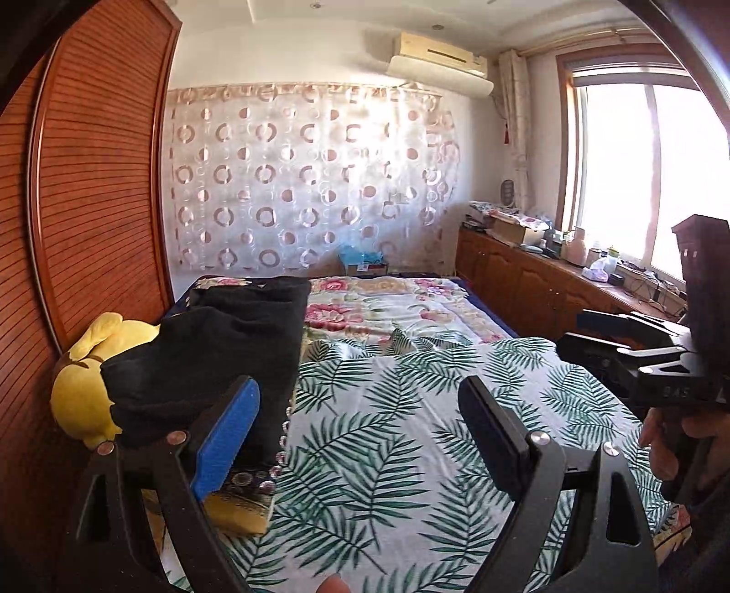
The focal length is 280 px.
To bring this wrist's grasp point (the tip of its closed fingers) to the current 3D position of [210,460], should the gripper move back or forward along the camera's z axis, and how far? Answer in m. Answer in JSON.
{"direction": "back", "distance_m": 0.066}

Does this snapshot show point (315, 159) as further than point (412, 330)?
Yes

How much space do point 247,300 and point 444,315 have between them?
986mm

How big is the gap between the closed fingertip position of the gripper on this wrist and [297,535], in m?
0.174

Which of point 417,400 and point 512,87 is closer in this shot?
point 417,400

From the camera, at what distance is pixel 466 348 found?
0.459 m

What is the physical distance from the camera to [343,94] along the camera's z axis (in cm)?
157.1

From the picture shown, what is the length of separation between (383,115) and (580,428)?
6.896ft

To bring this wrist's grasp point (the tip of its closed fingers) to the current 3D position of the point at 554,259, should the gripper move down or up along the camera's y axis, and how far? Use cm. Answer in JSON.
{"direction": "up", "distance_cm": 33.4}

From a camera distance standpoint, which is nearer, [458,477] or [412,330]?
[458,477]

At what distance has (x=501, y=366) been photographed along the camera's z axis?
41.3 centimetres

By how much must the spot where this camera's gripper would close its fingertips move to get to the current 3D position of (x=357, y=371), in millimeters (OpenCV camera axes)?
(0, 56, 270)

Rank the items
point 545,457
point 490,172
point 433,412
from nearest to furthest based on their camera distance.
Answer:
point 545,457 → point 433,412 → point 490,172

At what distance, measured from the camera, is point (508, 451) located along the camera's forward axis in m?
0.072

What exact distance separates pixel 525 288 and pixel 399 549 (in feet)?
5.684

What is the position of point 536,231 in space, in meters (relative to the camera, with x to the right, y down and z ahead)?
(1.174, -0.504, 1.550)

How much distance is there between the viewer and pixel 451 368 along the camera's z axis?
1.350 feet

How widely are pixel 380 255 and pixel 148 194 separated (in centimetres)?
157.2

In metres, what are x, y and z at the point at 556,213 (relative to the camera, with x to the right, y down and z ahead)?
(1.421, -0.681, 1.574)

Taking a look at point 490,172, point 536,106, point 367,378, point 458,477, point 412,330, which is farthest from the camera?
point 490,172

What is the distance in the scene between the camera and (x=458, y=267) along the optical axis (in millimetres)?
2240

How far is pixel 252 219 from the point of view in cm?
179.9

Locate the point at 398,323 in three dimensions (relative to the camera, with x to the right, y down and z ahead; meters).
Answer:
(0.154, 0.056, 1.085)

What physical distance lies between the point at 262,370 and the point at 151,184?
106.2 cm

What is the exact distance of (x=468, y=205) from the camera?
6.784ft

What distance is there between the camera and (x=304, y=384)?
36.9 cm

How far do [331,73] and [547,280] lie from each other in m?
1.973
